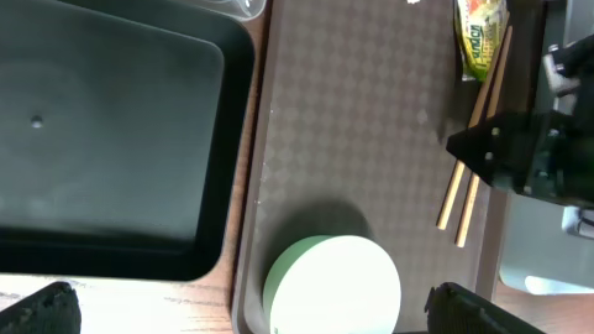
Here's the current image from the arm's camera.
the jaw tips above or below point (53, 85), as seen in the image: Below
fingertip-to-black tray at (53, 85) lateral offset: Left by 13.6 cm
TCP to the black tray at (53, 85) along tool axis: 19.7 cm
